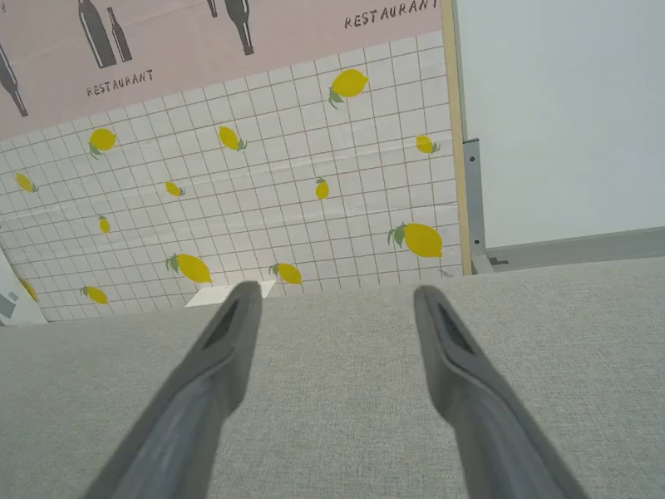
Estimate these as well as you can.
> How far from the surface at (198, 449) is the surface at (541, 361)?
28.5 cm
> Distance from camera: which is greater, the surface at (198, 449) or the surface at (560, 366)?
The surface at (560, 366)
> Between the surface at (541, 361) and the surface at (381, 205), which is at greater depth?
The surface at (381, 205)
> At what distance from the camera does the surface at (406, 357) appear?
32.1 cm
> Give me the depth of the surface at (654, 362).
26.9 cm
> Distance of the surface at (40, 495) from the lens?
26.3 cm
